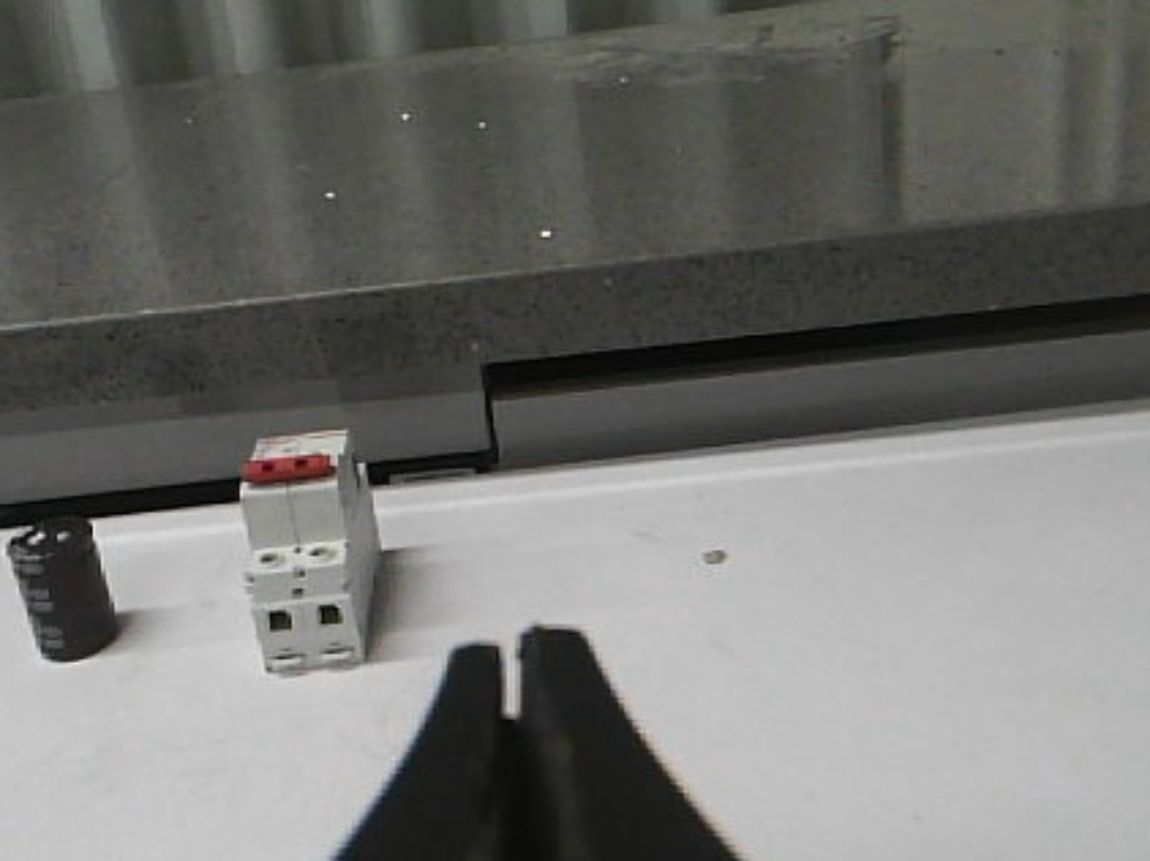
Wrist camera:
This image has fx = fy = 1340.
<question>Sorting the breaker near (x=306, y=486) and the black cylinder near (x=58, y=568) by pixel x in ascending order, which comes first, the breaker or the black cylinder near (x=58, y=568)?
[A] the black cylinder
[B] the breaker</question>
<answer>[A] the black cylinder</answer>
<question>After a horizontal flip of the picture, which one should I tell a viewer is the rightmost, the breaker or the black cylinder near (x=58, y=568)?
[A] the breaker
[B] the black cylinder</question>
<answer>[B] the black cylinder</answer>
